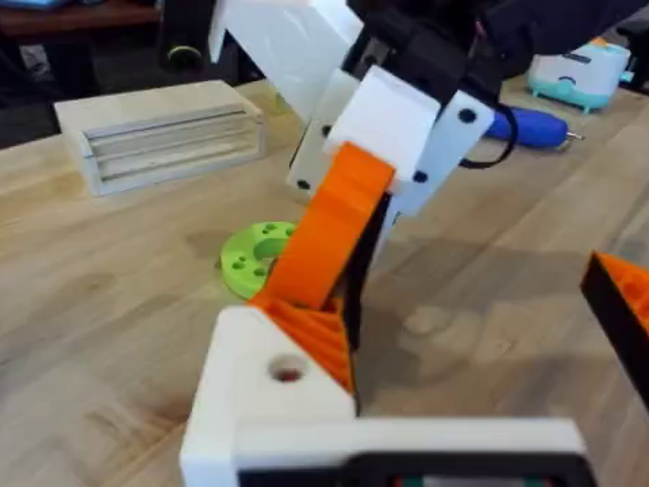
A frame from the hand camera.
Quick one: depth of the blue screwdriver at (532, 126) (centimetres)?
It's 61.2 cm away.
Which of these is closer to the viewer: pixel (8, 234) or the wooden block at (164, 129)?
Pixel (8, 234), I think.
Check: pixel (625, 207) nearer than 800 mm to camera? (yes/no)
Yes.
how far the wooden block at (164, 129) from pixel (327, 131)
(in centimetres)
roughly 34.3 cm
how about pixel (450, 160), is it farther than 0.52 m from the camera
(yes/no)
No.
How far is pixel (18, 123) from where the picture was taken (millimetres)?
2517 mm from the camera.
